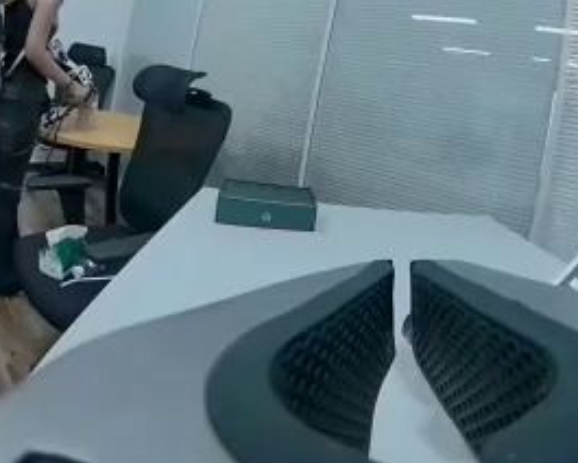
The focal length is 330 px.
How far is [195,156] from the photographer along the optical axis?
109.5 centimetres

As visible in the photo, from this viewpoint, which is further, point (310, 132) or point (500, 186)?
point (310, 132)

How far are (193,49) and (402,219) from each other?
1.771 m

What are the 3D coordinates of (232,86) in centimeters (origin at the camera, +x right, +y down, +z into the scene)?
(-35.7, -79.2, 180.6)

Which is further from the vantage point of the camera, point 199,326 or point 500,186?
point 500,186

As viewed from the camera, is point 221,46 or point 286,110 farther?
point 221,46

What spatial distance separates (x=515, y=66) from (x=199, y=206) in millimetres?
1176

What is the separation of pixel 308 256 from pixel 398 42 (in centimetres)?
101.3

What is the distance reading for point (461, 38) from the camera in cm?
100.1

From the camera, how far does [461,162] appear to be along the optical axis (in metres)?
1.156

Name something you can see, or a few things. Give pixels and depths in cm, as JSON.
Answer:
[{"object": "green box", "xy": [265, 202], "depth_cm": 81.6}]

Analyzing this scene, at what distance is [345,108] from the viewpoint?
1404 millimetres

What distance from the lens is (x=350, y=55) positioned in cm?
132.2

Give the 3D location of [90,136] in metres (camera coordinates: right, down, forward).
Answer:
(-0.874, -0.341, 1.390)

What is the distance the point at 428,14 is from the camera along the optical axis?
41.32 inches

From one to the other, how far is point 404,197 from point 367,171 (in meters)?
0.203

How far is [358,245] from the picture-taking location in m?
0.806

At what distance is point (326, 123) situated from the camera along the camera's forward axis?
1486 mm
